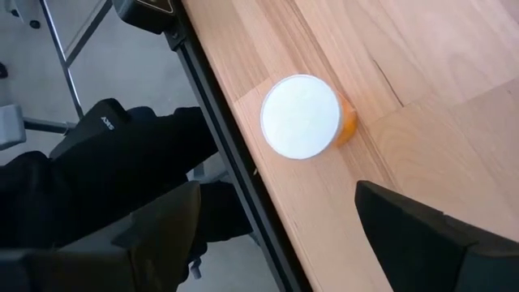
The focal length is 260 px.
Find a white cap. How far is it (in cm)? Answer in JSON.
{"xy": [302, 112], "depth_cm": 13.9}
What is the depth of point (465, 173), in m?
0.158
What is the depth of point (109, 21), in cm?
159.6
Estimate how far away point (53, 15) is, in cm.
194.2
